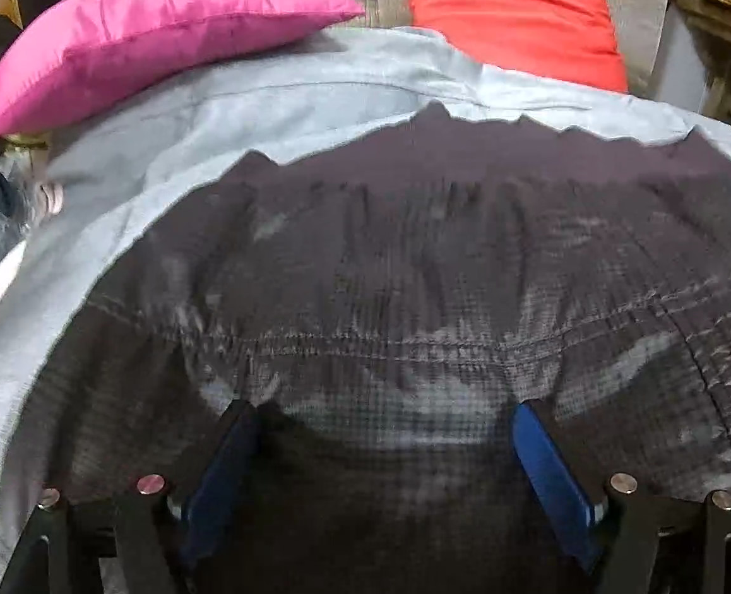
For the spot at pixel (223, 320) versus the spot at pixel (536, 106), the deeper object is the spot at pixel (536, 106).
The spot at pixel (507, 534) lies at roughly 84 millimeters from the camera.
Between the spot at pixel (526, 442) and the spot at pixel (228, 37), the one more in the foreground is the spot at pixel (526, 442).
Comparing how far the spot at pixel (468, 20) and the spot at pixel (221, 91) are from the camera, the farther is the spot at pixel (468, 20).
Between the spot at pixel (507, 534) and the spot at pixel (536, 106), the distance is 441 millimeters.
